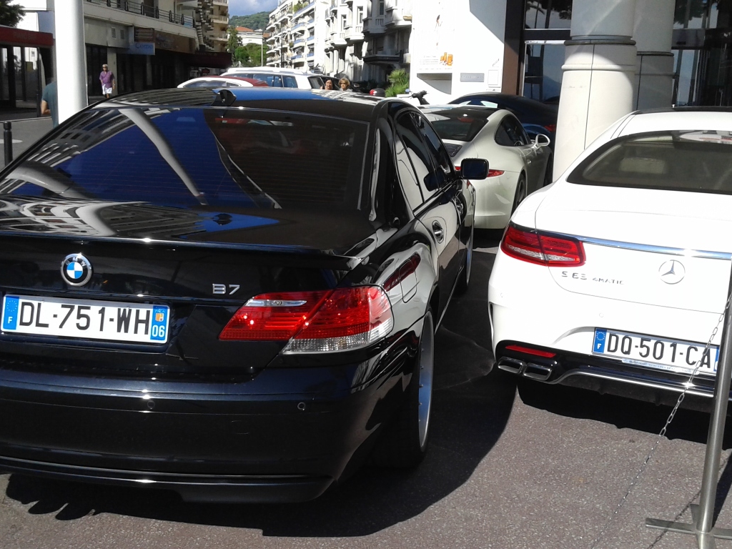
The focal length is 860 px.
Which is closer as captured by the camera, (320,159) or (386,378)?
(386,378)

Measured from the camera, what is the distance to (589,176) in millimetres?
4464

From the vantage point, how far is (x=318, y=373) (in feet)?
8.72

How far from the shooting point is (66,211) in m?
2.99

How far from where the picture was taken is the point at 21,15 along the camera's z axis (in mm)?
34259

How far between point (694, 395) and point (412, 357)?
4.05 ft

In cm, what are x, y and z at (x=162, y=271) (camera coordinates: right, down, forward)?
(-62, -1, 263)

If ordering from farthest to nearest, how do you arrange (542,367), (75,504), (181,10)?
1. (181,10)
2. (542,367)
3. (75,504)

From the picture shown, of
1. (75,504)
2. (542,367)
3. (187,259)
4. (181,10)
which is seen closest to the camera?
(187,259)

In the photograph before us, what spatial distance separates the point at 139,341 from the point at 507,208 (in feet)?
20.6

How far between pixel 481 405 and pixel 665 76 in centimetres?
1211

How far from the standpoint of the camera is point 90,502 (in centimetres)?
325

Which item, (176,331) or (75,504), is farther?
(75,504)

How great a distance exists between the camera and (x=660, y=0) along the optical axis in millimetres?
15216

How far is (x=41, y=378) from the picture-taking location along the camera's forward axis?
8.72 ft

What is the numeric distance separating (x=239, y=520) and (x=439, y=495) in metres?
0.78

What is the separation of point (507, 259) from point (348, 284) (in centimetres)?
152

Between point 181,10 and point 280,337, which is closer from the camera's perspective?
point 280,337

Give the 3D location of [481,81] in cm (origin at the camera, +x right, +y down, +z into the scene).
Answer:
(341, -572, 2523)

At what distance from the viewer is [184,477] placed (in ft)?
8.76

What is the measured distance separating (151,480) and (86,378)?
0.37 metres

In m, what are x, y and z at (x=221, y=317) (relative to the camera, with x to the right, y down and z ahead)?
(-0.44, 0.13, 2.64)

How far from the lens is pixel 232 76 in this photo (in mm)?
21261
